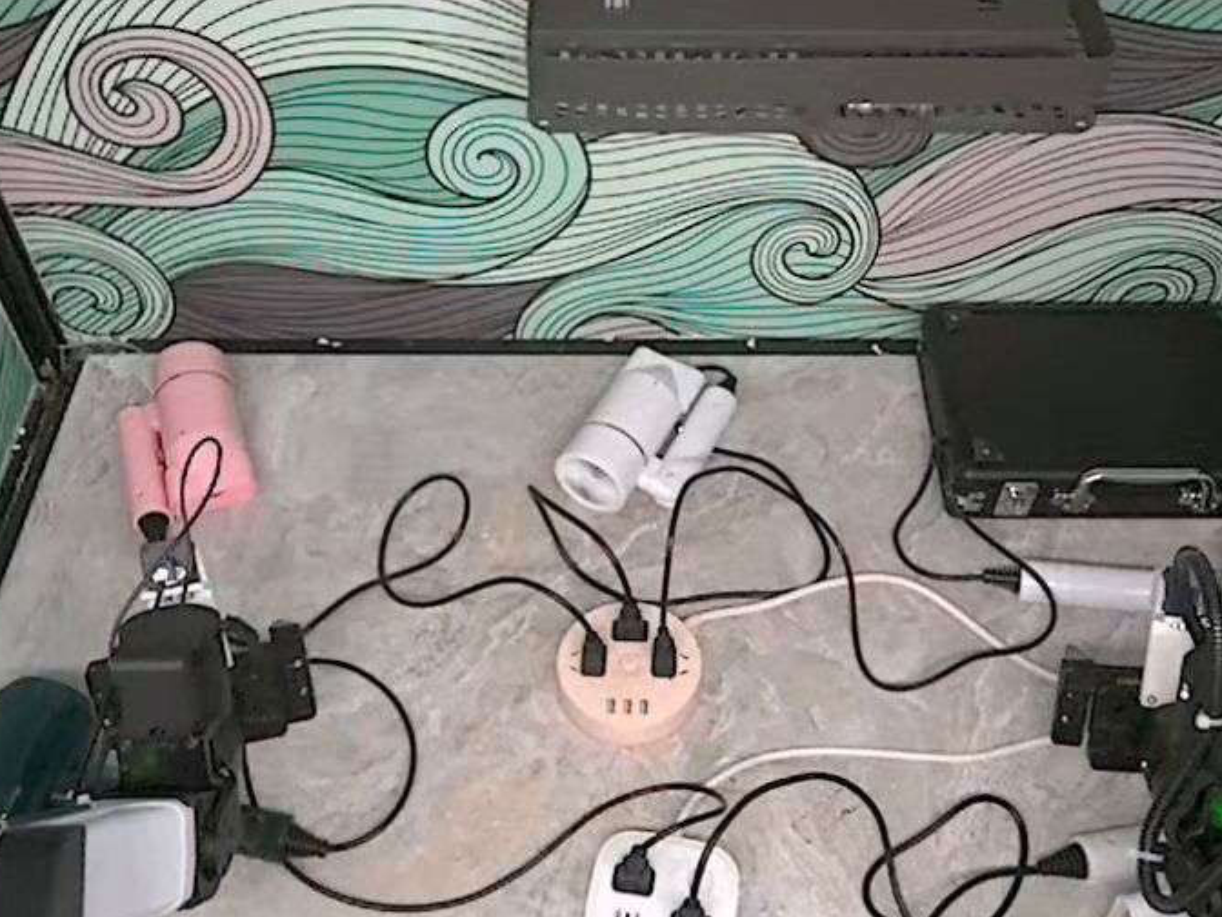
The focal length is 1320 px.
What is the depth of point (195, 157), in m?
1.127
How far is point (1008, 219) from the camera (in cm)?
118.0
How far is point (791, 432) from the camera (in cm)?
119.2
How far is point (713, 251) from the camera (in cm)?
120.8
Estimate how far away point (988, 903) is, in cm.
89.4
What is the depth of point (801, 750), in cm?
96.6
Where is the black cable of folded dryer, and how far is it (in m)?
(630, 623), 0.990 m
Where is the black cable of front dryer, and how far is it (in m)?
(1075, 859), 0.891 m
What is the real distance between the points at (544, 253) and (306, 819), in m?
0.537
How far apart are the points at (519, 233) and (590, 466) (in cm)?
24.5
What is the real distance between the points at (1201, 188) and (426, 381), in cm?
70.7
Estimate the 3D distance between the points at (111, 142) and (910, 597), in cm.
76.1
